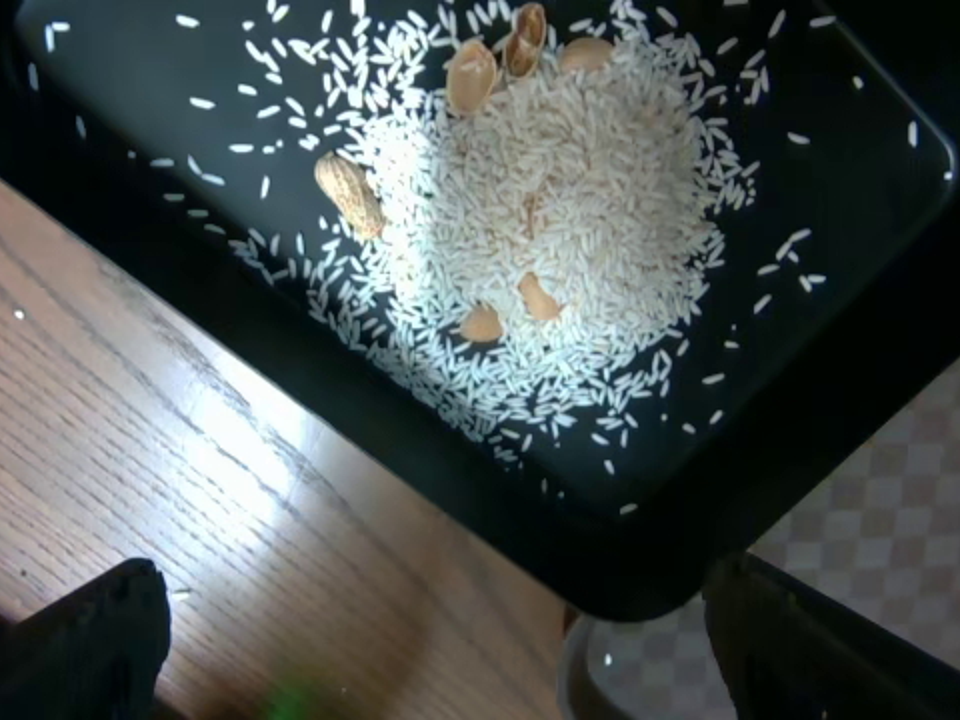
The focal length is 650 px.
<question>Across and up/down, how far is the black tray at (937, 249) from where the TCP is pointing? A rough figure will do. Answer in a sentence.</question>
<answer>The lateral and vertical move bringing the gripper in line with the black tray at (937, 249) is 15cm right and 2cm up.</answer>
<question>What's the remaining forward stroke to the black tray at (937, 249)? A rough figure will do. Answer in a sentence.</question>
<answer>The approach-axis offset between the TCP and the black tray at (937, 249) is 12cm.</answer>
